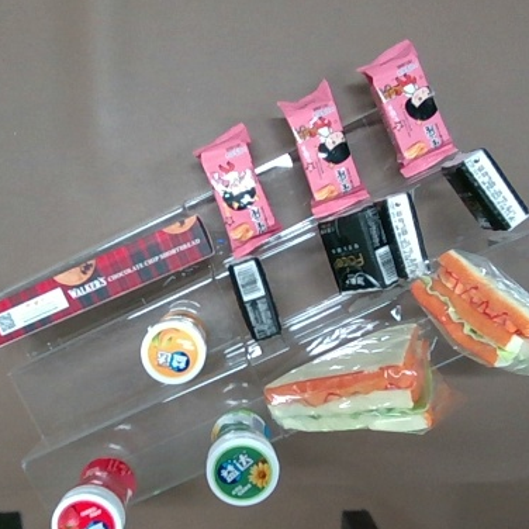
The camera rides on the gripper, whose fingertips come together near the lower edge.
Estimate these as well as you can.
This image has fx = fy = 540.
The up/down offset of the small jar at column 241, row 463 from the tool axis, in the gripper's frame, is 0.079 meters down.
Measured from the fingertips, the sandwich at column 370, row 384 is 0.269 meters away.
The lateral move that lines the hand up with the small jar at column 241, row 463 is 0.023 meters right.
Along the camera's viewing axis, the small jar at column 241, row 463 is 0.406 meters out.
